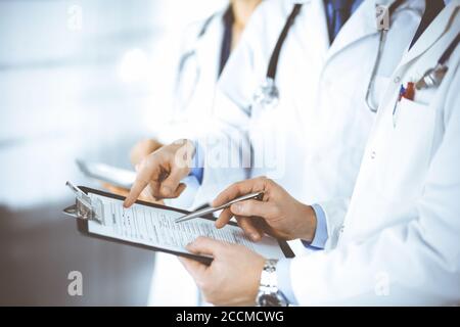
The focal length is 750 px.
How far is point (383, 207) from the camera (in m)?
1.00
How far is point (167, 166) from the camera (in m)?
1.12
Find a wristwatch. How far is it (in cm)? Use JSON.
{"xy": [270, 287], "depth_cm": 99.4}
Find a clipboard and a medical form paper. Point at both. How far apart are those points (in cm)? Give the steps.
Clipboard: at (92, 215), depth ≈ 98.4 cm
Medical form paper: at (170, 230), depth ≈ 100.6 cm
Offset in the image plane ≈ 10.3 cm
Depth offset = 100.6 - 98.4 = 2.2 cm
Distance = √(offset in the image plane² + depth offset²) = √(10.3² + 2.2²) = 10.5 cm
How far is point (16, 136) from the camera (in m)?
1.15
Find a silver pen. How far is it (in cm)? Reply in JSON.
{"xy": [219, 207], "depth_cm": 104.4}
